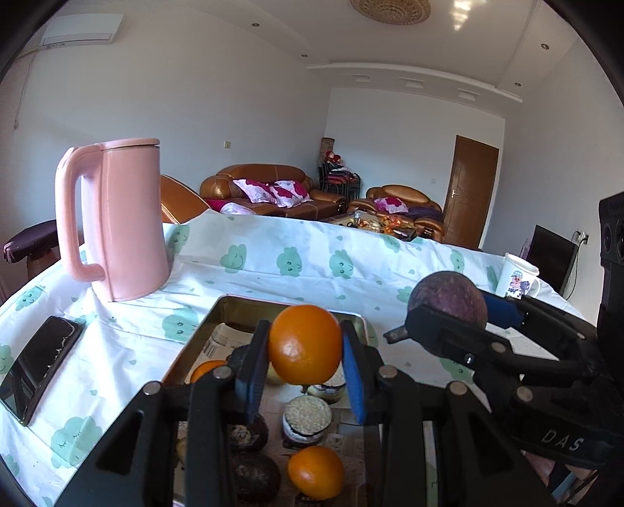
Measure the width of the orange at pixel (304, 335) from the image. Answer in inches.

about 1.3 inches

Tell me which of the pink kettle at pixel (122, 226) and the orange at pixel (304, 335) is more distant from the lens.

the pink kettle

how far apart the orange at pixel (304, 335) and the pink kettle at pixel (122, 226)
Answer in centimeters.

about 27.8 centimeters

